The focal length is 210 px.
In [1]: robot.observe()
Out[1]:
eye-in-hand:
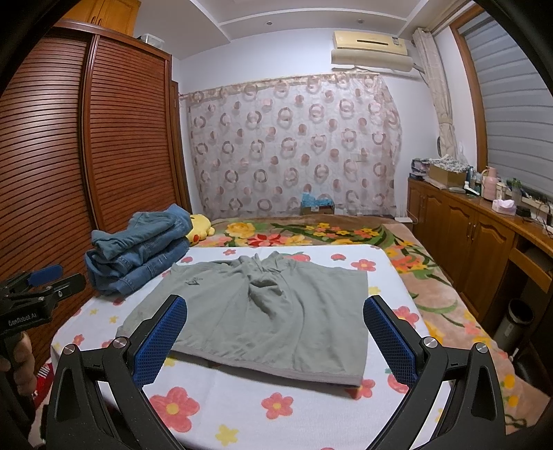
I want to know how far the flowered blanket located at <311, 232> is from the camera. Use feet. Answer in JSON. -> {"result_ft": 4.3}
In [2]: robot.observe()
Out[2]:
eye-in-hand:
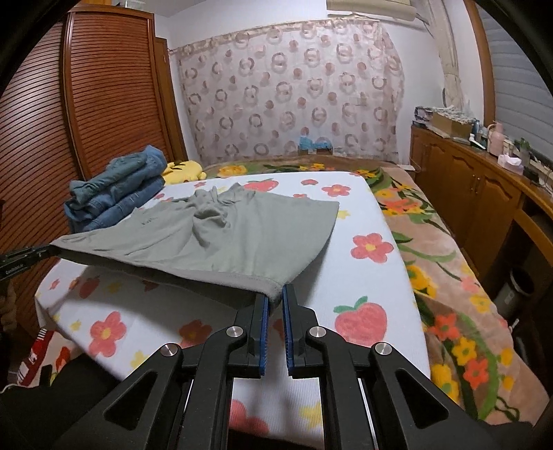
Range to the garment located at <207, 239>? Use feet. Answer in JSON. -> {"result_ft": 0.9}
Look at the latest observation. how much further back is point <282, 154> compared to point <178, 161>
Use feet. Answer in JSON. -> {"result_ft": 2.5}
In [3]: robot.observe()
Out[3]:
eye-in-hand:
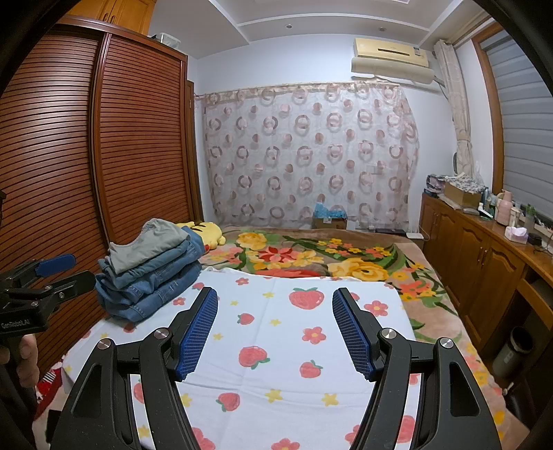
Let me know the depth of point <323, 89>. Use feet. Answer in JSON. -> {"result_ft": 5.6}
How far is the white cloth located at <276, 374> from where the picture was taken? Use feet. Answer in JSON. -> {"result_ft": 1.0}
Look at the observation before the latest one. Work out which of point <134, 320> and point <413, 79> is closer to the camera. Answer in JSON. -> {"result": "point <134, 320>"}
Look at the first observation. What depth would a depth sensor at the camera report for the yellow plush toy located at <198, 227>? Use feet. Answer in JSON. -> {"result_ft": 4.2}
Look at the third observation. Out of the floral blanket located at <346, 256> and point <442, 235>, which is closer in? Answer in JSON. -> {"result": "floral blanket located at <346, 256>"}
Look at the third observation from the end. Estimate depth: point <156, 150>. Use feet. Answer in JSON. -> {"result_ft": 3.7}
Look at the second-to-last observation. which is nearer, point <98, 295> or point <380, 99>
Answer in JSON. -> {"result": "point <98, 295>"}
